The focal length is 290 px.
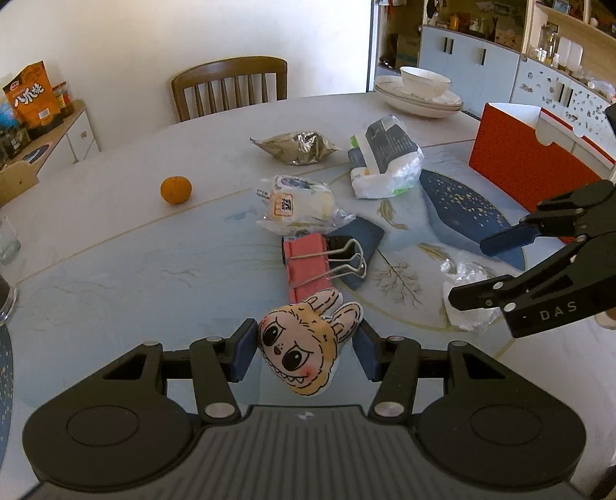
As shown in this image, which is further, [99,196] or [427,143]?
[427,143]

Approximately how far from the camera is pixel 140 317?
0.697 ft

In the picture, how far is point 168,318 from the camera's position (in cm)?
21.3

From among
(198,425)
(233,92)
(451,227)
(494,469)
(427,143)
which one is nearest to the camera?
(494,469)

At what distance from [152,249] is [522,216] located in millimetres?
450

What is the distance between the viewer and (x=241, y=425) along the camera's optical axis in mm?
55

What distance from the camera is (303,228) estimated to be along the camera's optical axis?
234mm

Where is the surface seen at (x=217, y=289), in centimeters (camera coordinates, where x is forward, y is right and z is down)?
(23.3, -7.3, 2.7)

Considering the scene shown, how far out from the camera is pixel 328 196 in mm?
244

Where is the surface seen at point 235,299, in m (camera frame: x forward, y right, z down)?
(0.227, -0.056, 0.034)

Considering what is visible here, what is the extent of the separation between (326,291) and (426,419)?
99 mm

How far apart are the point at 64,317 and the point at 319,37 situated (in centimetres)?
131.9

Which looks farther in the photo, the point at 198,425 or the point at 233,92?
the point at 233,92

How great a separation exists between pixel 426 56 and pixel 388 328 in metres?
2.720

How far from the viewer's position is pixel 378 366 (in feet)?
0.318

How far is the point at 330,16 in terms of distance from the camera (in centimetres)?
92.7

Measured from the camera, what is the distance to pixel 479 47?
4.694 feet

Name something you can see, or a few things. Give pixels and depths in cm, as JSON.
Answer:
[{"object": "toy", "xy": [310, 348], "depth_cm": 12.7}, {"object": "red box", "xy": [528, 162], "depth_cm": 28.3}, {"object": "pink clip", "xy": [308, 265], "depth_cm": 21.5}, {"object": "table", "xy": [135, 269], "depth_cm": 24.8}]
